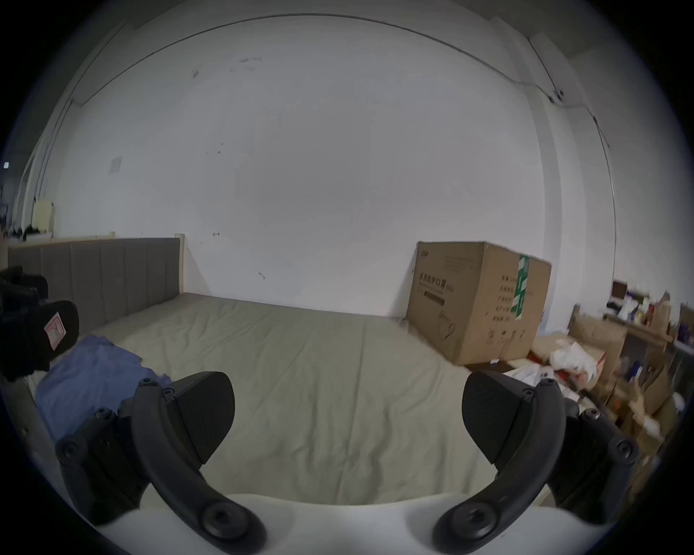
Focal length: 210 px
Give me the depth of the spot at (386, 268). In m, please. 1.241m
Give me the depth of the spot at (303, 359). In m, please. 0.646m
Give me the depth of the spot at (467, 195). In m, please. 1.202m
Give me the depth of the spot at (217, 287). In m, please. 1.139m
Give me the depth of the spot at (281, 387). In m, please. 0.483m
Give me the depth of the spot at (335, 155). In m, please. 1.099m
